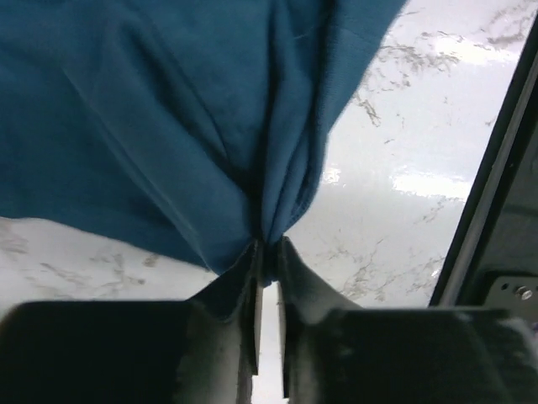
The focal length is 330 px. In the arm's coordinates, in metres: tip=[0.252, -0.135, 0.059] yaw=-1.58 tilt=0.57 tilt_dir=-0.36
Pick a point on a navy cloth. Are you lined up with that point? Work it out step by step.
Navy cloth: at (165, 125)
Where the gripper would land: (261, 224)
Error right in the picture ≈ -0.042 m
Error up in the picture ≈ 0.051 m
Picture right, in the arm's axes = (cos(yaw), sin(yaw)) = (cos(-1.58), sin(-1.58)) = (-0.009, -1.000)
Picture up, in the arm's axes = (-sin(yaw), cos(yaw)) = (1.000, -0.009)
Move = error right * picture right + error up * picture up = -0.042 * (-0.009, -1.000) + 0.051 * (1.000, -0.009) = (0.051, 0.042) m
Target = tip + move = (0.252, -0.135) + (0.051, 0.042) = (0.303, -0.093) m
Distance to move = sqrt(0.051^2 + 0.042^2) = 0.066 m
Lined up (within 0.02 m)? 0.066 >= 0.02, so no
